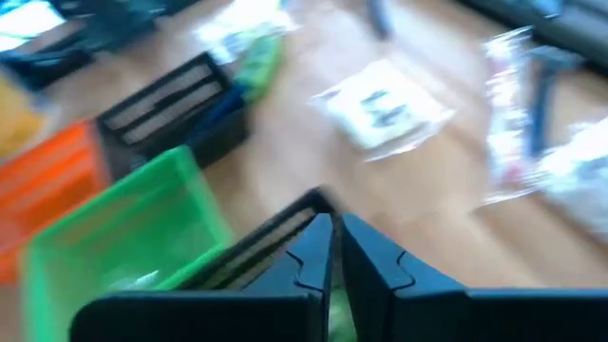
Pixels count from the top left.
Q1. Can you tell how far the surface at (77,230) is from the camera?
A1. approx. 27.2 cm

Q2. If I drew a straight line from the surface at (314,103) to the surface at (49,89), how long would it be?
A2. approx. 42.9 cm

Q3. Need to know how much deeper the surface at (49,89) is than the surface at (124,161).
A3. approx. 13.6 cm

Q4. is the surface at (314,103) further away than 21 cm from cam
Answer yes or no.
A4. yes

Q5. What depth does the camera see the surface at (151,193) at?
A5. approx. 28.8 cm

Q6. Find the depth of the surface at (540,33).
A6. approx. 30.0 cm

